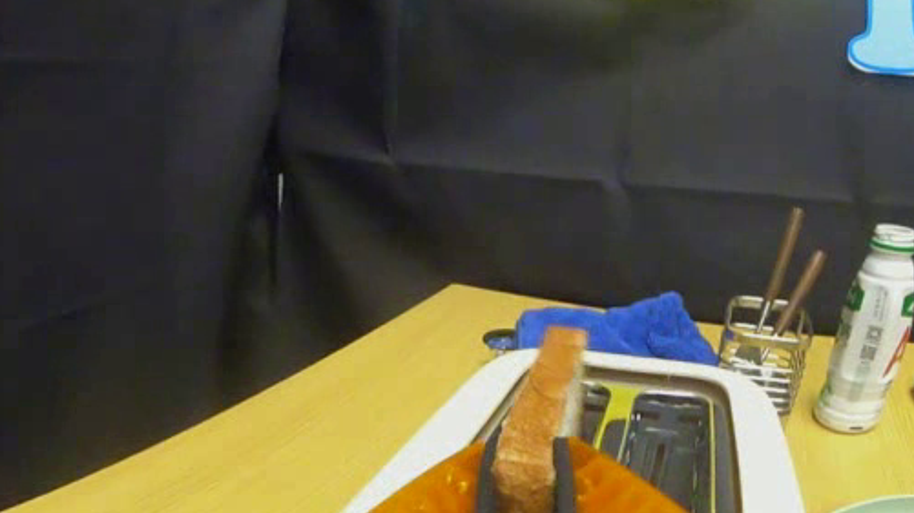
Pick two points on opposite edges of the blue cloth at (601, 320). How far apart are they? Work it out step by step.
Physical size ≈ 15.8 cm
Edges: (524, 314), (698, 329)
Size in pixels = √((698 - 524)² + (329 - 314)²) = 175 px
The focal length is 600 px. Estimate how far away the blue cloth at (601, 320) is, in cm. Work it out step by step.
Distance from the camera = focal length × physical size / size in pixels = 600 × 15.8 / 175 = 54.2 cm
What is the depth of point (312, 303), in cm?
90.8
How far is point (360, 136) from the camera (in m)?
0.827
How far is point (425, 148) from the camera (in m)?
0.796
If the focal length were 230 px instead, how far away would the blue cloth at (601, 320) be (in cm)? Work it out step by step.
Distance from the camera = focal length × physical size / size in pixels = 230 × 15.8 / 175 = 20.8 cm
